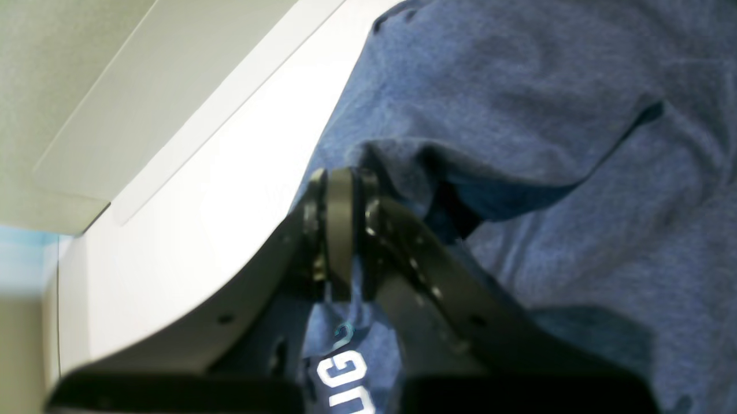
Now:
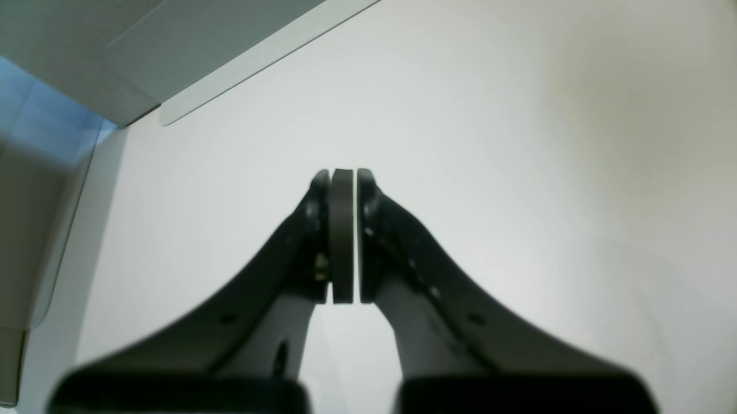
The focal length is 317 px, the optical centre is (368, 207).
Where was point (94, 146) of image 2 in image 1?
[58, 261]
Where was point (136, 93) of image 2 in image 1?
[82, 200]
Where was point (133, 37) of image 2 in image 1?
[56, 149]
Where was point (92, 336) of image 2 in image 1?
out of view
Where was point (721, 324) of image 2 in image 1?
out of view
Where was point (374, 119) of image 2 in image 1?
hidden
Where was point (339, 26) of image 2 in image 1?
[267, 78]
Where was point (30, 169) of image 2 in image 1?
out of view
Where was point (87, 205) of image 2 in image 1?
[68, 330]
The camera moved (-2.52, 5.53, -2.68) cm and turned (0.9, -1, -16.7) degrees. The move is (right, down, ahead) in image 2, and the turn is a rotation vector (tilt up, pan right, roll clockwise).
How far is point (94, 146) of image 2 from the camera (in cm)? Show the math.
Same point in image 1: (58, 261)
Lens distortion: small
Without the rotation = (58, 261) rotated by (-0.9, 1, 16.7) degrees = (65, 176)
Shift in y = 176 - 146 = 30 px
Pixels from centre = 176 - 207 = -31 px
Depth = (focal length * move down - pixels from centre * move ahead) / shift = (317 * 5.53 - (-31) * (-2.68)) / 30 = (1753.01 - 83.08) / 30 = 1669.93 / 30 = 55.7 cm
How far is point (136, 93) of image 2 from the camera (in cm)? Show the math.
Same point in image 1: (82, 200)
Lens distortion: small
Without the rotation = (82, 200) rotated by (-0.9, 1, 16.7) degrees = (105, 125)
Shift in y = 125 - 93 = 32 px
Pixels from centre = 125 - 207 = -82 px
Depth = (focal length * move down - pixels from centre * move ahead) / shift = (317 * 5.53 - (-82) * (-2.68)) / 32 = (1753.01 - 219.76) / 32 = 1533.25 / 32 = 47.9 cm
